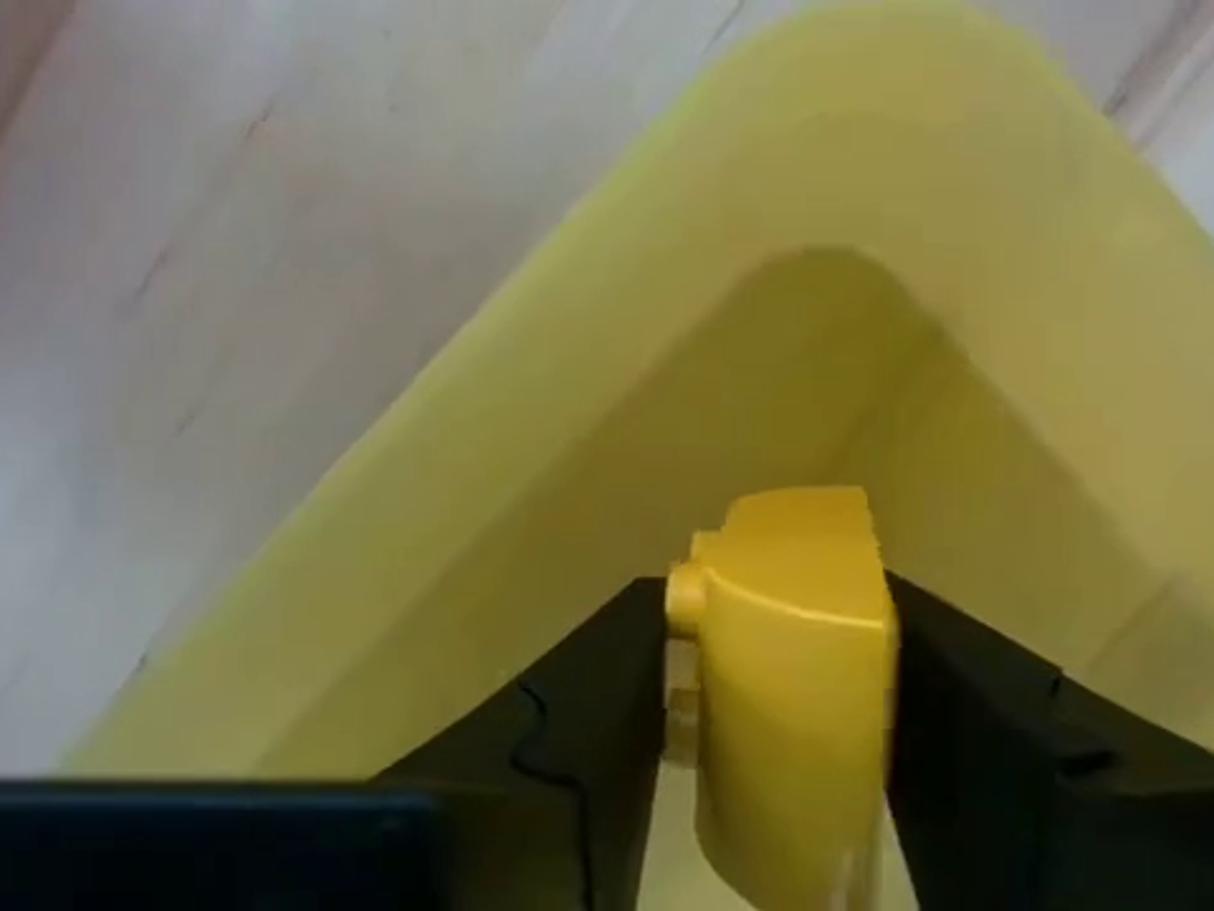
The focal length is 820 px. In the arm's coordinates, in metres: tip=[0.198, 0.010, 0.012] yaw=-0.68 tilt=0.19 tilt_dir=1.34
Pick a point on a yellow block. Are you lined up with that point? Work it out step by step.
Yellow block: pixel (785, 664)
Spot straight below the gripper: (763, 607)
Offset right in the image ~ 0.002 m
Offset up in the image ~ 0.005 m (measured in the arm's xy plane; from this camera angle, the point appears below the landing spot)
Image right, in the arm's axes = (cos(yaw), sin(yaw)) = (cos(-0.68), sin(-0.68)) = (0.778, -0.629)
Image up, in the arm's axes = (-sin(yaw), cos(yaw)) = (0.629, 0.778)
Move = offset right * image right + offset up * image up = 0.002 * (0.778, -0.629) + 0.005 * (0.629, 0.778) = (0.005, 0.003) m
Target = tip + move = (0.198, 0.010) + (0.005, 0.003) = (0.203, 0.013) m
Length of the move = sqrt(0.005**2 + 0.003**2) = 0.006 m
Lined up (within 0.02 m)? 0.006 < 0.02, so yes
